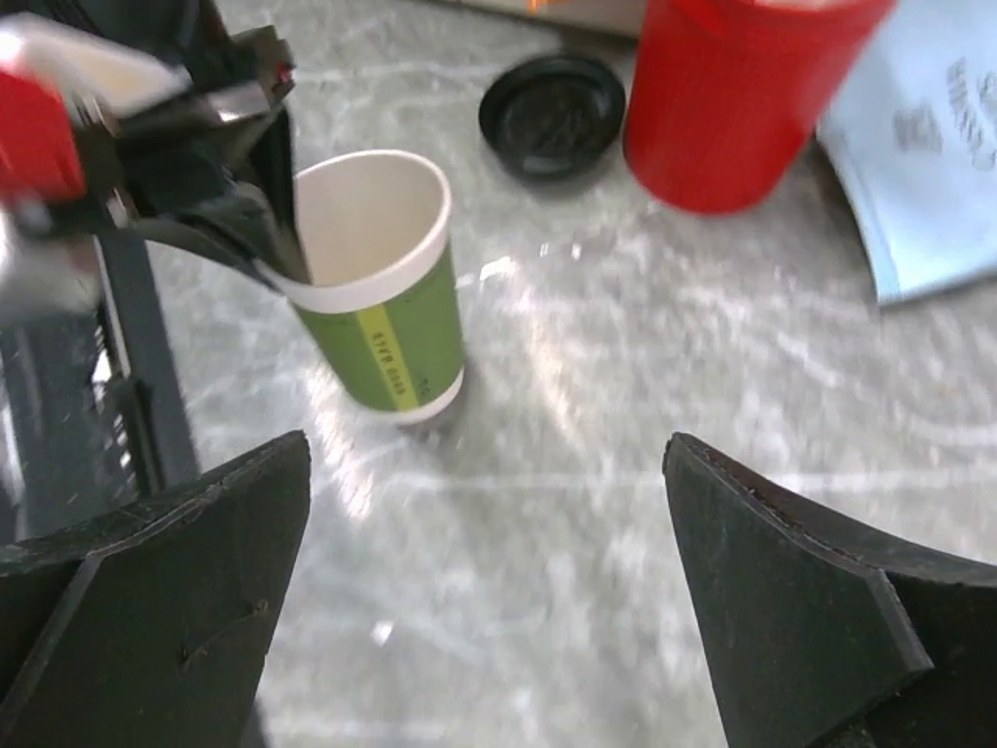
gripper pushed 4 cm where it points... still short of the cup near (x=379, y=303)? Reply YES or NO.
YES
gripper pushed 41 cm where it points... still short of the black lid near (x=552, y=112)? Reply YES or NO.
NO
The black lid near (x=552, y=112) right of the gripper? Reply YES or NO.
YES
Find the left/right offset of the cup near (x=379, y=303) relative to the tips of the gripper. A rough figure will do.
Left: 5 cm
